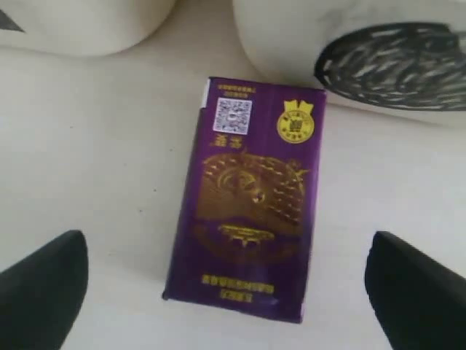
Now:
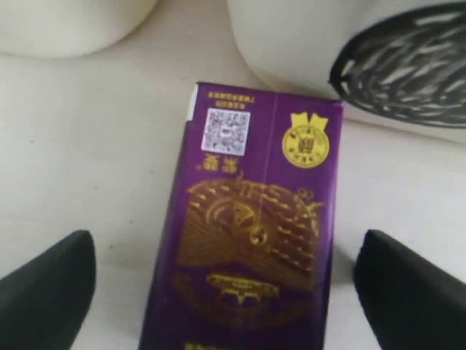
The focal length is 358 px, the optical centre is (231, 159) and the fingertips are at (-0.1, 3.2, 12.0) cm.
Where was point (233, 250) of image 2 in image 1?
[238, 207]
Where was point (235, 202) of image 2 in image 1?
[240, 171]
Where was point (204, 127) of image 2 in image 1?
[215, 112]
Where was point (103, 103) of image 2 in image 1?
[130, 94]
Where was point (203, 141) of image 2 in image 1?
[214, 124]
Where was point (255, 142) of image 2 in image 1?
[256, 124]
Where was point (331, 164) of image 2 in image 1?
[316, 140]
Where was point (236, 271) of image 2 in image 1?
[241, 223]
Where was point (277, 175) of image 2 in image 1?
[273, 149]
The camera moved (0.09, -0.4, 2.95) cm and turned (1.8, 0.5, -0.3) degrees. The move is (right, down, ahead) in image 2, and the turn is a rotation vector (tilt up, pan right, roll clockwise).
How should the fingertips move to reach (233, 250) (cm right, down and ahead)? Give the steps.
Match in image 1: (238, 207)
Lens distortion: small
Corrected for the turn = (238, 207) rotated by (-1.8, -0.5, 0.3) degrees = (235, 219)
Parallax in y = 219 - 250 = -31 px
Pixels from centre = 219 - 159 = 60 px
Depth = (focal length · move down - pixels from centre · move ahead) / parallax = (358 · (-0.4) - 60 · 2.95) / (-31) = (-143.2 - 177) / (-31) = -320.2 / (-31) = 10.3 cm
Right of the camera = (x - centre x) · depth / focal length = (233 - 231) · 10.3 / 358 = 0.1 cm
Down from the camera = (y - centre y) · depth / focal length = (250 - 159) · 10.3 / 358 = 2.6 cm
Offset = (right, down, depth) - fingertips = (0.1, 2.6, 10.3) - (-0.1, 3.2, 12.0) = (0.2, -0.6, -1.7) cm
Is that point where the fingertips would close? maybe
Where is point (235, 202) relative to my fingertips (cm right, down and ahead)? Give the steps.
Match in image 1: (240, 171)
Lens distortion: small
Corrected for the turn = (240, 171) rotated by (-1.8, -0.5, 0.3) degrees = (237, 182)
Parallax in y = 182 - 202 = -20 px
Pixels from centre = 182 - 159 = 23 px
Depth = (focal length · move down - pixels from centre · move ahead) / parallax = (358 · (-0.4) - 23 · 2.95) / (-20) = (-143.2 - 67.85) / (-20) = -211.05 / (-20) = 10.6 cm
Right of the camera = (x - centre x) · depth / focal length = (235 - 231) · 10.6 / 358 = 0.1 cm
Down from the camera = (y - centre y) · depth / focal length = (202 - 159) · 10.6 / 358 = 1.3 cm
Offset = (right, down, depth) - fingertips = (0.1, 1.3, 10.6) - (-0.1, 3.2, 12.0) = (0.2, -1.9, -1.4) cm
Is that point where the fingertips would close? no
